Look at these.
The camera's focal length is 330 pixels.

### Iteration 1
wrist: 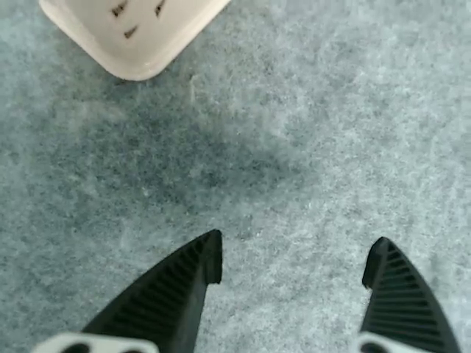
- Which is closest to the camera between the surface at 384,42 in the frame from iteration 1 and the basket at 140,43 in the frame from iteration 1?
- the basket at 140,43 in the frame from iteration 1

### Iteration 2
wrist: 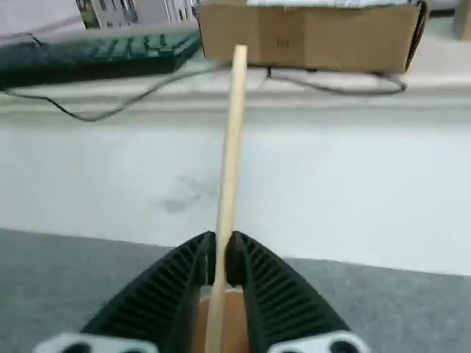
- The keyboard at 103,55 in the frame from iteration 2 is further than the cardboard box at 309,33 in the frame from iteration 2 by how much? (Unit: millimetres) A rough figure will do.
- 116 millimeters
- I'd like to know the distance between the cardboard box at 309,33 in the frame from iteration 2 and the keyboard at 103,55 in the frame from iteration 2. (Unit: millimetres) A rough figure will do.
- 239 millimeters
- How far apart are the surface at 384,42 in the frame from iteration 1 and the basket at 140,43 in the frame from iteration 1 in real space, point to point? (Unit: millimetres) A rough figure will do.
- 120 millimeters
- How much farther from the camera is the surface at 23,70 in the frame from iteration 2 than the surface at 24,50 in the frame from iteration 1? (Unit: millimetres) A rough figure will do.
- 234 millimeters
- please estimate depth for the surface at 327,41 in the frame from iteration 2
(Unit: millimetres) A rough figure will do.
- 255 millimeters
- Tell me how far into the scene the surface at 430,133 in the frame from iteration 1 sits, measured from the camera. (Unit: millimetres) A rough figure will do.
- 168 millimeters
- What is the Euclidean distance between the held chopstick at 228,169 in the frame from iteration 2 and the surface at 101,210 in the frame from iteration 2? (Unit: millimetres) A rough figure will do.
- 434 millimeters
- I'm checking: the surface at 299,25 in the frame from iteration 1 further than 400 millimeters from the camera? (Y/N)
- N
